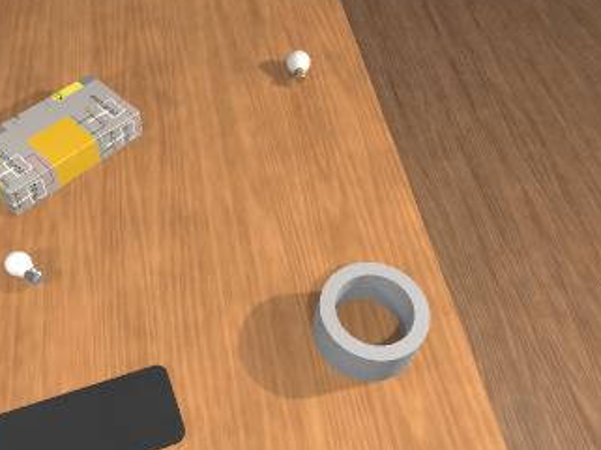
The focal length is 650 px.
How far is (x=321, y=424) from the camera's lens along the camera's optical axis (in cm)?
58.5

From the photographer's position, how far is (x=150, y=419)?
0.560 meters

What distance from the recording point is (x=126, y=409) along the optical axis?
56.3 centimetres

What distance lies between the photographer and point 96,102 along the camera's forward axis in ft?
2.429

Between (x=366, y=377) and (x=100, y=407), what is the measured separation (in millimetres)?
244

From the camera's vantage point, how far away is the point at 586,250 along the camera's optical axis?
5.585 ft

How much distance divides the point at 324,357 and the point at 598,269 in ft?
4.204

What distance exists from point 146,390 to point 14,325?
14.9 centimetres

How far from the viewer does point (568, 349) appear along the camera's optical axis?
4.983 feet

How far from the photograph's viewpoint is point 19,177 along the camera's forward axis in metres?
0.664

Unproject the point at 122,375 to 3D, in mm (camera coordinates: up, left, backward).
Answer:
(-138, 163, -581)

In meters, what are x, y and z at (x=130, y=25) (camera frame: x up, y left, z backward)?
(0.272, 0.234, -0.884)

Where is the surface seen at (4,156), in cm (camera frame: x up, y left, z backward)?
(7.3, 31.5, -67.8)

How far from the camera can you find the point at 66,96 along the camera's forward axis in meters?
0.740

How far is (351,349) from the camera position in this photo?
58.0 cm
